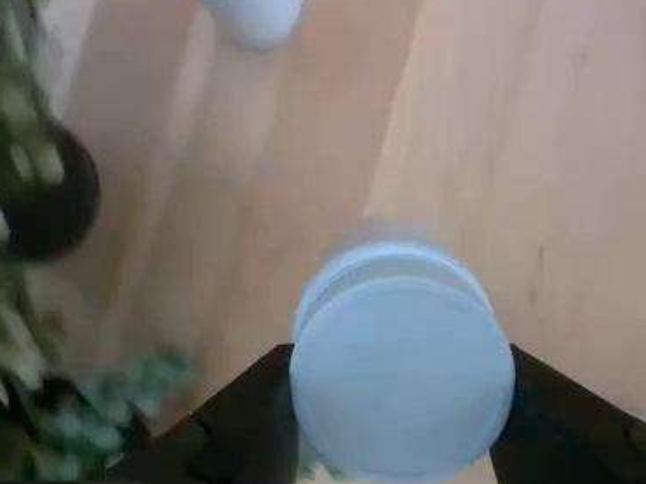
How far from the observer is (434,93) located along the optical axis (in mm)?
230

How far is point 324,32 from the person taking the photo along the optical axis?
237 millimetres

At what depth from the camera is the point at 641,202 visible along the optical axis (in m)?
0.217

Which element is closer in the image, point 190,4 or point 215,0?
point 215,0

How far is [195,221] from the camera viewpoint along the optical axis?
0.772ft

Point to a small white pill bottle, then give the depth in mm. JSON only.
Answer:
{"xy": [401, 380], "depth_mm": 84}

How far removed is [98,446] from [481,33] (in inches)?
8.13

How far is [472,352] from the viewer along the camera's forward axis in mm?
83

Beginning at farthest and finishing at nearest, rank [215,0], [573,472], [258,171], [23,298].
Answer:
[258,171]
[215,0]
[23,298]
[573,472]

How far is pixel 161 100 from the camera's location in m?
0.242

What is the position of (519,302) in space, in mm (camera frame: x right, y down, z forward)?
(76, 24, 219)

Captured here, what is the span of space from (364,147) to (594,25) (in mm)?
102

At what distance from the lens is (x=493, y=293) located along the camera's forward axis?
220 millimetres

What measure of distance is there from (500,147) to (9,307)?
18.1 centimetres

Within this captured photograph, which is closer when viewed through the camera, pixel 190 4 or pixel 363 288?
pixel 363 288

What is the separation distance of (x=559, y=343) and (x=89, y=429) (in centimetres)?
17.0

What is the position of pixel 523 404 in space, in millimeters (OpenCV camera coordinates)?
(28, 23, 78)

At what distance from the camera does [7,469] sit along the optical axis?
0.479 ft
